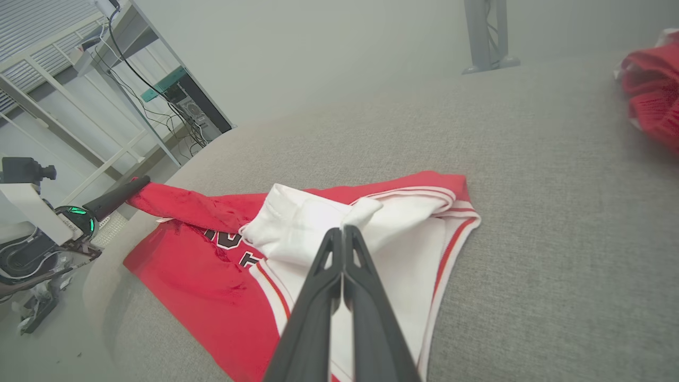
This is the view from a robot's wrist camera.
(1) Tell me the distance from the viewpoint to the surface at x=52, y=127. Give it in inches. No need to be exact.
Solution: 65
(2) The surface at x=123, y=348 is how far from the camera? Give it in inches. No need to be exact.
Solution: 10
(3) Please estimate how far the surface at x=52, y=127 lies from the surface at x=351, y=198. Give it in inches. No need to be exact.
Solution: 96
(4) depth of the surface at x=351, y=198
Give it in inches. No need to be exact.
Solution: 9
